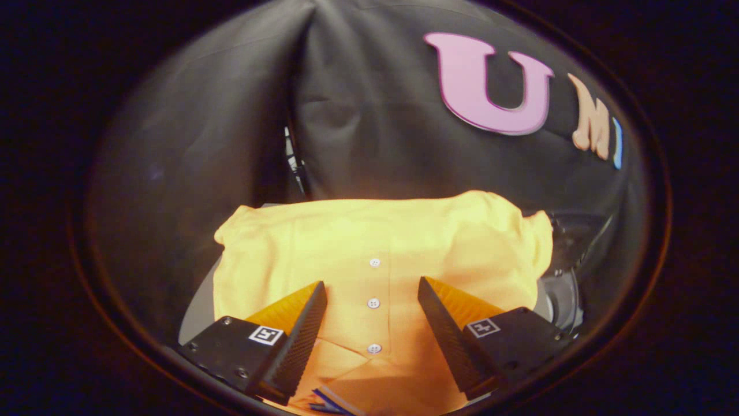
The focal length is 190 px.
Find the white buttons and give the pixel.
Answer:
[374, 302]

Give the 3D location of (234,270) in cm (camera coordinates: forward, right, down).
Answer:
(16.1, -15.7, 7.1)

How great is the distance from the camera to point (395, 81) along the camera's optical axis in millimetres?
297

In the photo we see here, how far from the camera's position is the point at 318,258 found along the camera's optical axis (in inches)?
7.39

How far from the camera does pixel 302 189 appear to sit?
0.475 meters

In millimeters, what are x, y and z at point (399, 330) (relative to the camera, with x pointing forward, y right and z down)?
(122, 20, 103)

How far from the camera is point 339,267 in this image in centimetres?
17.8

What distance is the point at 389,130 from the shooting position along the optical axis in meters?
0.381

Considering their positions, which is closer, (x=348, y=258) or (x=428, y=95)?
(x=348, y=258)

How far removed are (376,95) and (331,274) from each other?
15.63 inches

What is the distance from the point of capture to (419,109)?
0.334m

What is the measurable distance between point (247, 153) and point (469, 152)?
483mm

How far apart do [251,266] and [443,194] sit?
450 millimetres

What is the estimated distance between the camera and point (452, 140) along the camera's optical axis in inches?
14.32

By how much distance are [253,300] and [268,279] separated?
0.105 feet

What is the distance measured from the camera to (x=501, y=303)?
0.395ft

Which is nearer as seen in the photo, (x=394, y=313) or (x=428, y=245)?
(x=394, y=313)

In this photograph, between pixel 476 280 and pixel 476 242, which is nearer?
pixel 476 280
